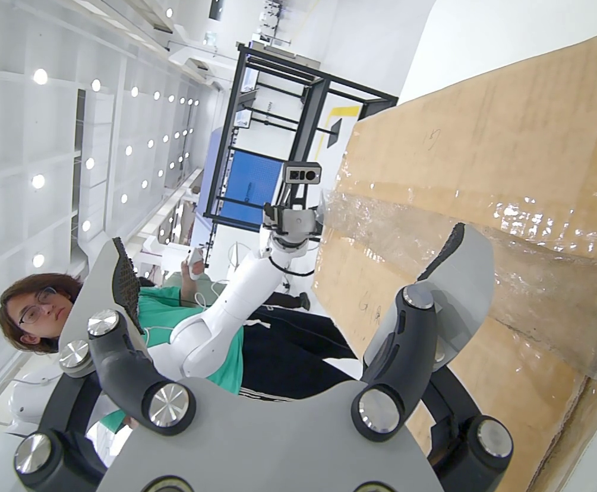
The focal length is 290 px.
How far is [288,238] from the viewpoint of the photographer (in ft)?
1.65

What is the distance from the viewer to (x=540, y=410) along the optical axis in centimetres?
13.5

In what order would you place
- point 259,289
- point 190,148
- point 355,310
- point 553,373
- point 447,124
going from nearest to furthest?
point 553,373, point 447,124, point 355,310, point 259,289, point 190,148

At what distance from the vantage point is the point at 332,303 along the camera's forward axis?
34.1 cm

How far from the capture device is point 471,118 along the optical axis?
7.15 inches

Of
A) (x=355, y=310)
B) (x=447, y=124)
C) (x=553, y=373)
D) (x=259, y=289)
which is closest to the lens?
(x=553, y=373)

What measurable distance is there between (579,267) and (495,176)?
0.211 ft

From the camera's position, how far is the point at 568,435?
0.411ft

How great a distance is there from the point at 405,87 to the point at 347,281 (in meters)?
0.47

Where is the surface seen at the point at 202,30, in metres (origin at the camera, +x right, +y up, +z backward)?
(-1.912, 4.197, -4.948)

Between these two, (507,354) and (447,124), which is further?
(447,124)

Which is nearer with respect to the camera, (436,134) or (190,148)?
(436,134)

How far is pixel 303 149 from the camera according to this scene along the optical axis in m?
1.26

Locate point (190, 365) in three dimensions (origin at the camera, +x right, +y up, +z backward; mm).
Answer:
(-233, -249, -623)

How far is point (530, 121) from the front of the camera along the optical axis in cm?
14.2

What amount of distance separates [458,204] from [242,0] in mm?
6281

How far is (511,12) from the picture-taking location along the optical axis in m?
0.32

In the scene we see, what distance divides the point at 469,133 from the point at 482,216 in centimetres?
5.8

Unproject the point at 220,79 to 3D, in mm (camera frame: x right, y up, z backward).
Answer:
(-1716, 3521, -5585)

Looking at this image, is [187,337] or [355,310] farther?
[187,337]

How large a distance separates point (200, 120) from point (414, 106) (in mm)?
6589

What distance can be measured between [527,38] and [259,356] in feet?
3.15

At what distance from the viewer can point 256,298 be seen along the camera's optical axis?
611 mm
